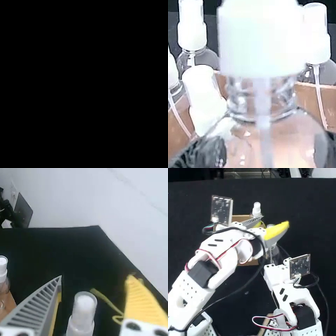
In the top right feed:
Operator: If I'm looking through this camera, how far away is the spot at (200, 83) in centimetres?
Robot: 18.4
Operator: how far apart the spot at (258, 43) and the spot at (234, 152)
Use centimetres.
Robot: 3.5
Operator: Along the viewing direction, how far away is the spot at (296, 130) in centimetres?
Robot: 10.4
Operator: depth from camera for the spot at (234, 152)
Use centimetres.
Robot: 10.4
